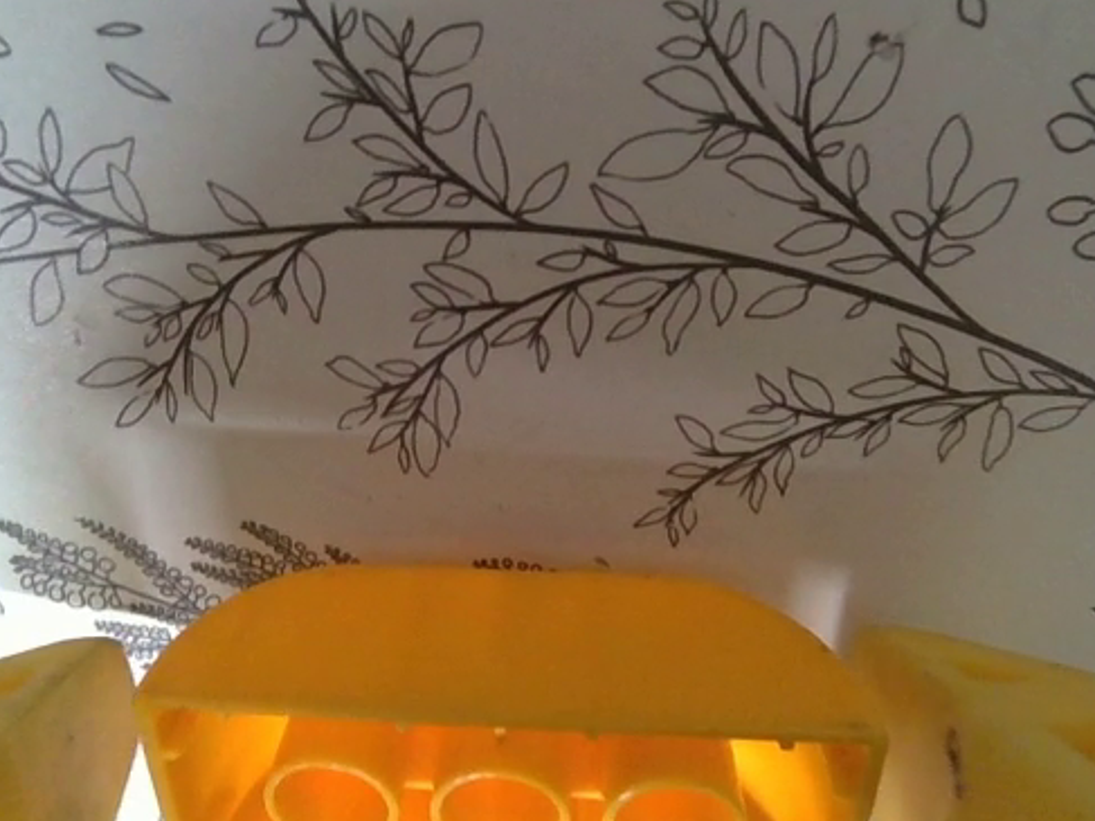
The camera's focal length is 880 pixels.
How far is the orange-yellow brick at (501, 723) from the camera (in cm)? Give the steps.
True size ≈ 6.2 cm
Edge pixels: (142, 723), (880, 723)
Size in pixels = 880 - 142 = 738 px
Depth = focal length · true size / size in pixels = 880 · 6.2 / 738 = 7.4 cm
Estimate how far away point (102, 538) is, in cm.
9.8
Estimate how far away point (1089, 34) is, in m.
0.068
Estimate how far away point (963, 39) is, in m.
0.069
